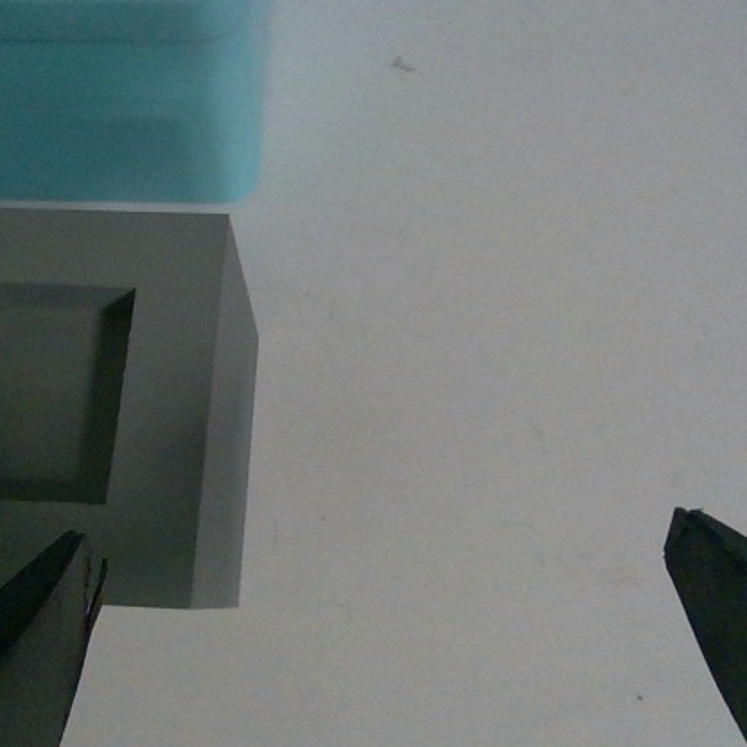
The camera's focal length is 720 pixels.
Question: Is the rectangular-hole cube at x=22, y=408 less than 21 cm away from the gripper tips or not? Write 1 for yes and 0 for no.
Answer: 1

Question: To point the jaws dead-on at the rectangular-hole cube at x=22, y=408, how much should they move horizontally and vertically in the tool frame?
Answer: left 7.3 cm, down 2.1 cm

